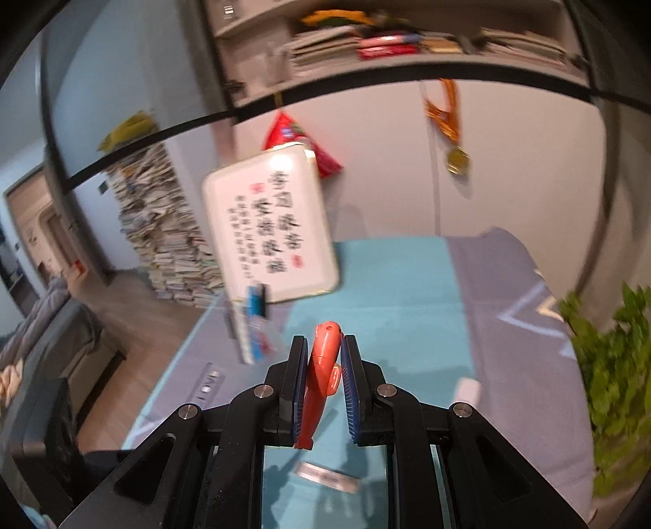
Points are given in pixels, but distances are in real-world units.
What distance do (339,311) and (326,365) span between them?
248 mm

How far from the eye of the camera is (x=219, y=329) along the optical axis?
38.8 centimetres

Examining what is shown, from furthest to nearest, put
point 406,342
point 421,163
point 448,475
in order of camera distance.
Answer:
point 421,163 → point 406,342 → point 448,475

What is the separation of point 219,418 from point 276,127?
2.014 ft

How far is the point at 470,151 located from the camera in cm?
46.0

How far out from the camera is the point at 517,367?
20.9 cm

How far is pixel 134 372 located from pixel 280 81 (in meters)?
1.535

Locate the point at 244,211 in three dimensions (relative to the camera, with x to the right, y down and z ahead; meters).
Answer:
(-0.127, -0.108, 0.381)

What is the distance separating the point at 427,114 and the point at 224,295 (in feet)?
1.927

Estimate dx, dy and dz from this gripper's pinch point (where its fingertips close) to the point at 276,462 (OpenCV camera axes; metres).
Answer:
(-0.050, 0.153, 0.074)

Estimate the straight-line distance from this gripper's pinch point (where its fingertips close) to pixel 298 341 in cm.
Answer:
2.1

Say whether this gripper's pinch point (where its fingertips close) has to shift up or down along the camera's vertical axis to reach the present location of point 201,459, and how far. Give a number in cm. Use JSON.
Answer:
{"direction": "down", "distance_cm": 1.8}

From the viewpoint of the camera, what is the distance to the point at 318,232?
37.8 cm

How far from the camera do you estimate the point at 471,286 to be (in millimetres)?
326

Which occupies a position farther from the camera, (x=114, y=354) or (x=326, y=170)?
(x=114, y=354)

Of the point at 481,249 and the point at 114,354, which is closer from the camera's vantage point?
the point at 481,249

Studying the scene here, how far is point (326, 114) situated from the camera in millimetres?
516

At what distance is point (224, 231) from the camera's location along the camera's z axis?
392 millimetres

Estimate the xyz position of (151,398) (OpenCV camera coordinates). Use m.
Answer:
(-0.268, 0.189, 0.292)

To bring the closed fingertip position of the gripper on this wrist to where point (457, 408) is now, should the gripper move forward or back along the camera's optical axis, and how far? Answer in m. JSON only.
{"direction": "back", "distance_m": 0.062}

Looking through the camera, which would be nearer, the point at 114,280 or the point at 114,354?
the point at 114,354

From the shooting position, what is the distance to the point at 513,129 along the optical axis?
0.376 metres

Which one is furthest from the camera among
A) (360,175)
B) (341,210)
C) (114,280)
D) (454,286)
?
(114,280)

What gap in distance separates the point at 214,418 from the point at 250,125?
28.25 inches

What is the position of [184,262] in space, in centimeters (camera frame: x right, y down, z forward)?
(-71.8, -8.2, 116.1)

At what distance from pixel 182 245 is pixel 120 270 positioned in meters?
2.304

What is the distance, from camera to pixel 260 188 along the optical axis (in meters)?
0.371
